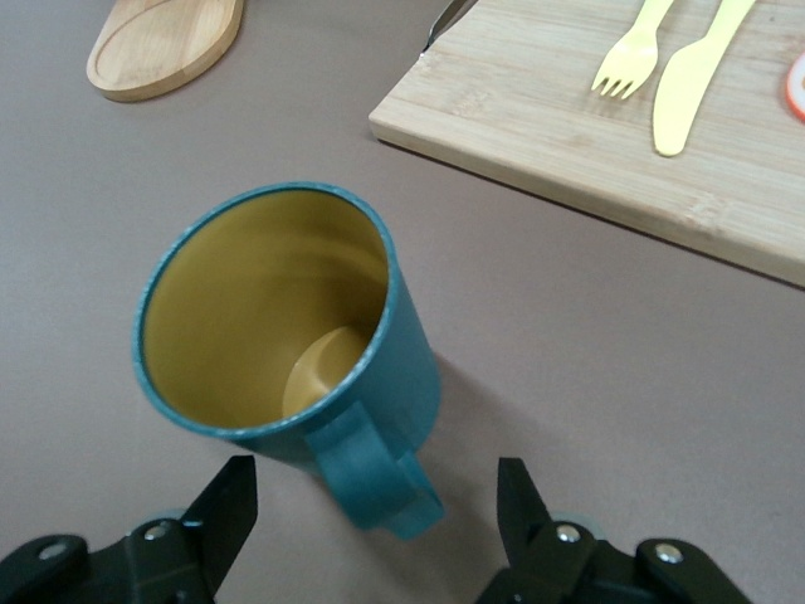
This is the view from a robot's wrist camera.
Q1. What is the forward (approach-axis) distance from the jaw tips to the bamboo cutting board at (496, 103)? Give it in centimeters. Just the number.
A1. 12.1

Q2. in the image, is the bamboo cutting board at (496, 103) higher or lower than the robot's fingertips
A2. higher

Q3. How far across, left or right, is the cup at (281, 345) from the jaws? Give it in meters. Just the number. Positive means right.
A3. -0.047

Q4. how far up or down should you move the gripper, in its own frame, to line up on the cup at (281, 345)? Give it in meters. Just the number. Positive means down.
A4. -0.040

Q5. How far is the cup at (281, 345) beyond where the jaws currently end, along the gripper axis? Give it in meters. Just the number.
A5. 0.060

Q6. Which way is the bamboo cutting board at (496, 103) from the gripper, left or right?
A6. right

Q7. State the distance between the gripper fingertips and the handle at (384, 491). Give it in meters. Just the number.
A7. 0.044

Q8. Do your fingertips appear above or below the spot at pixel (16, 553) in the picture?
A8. above

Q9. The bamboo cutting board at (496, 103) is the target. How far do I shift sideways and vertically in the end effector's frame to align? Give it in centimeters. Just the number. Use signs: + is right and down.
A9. 6.0, -16.5

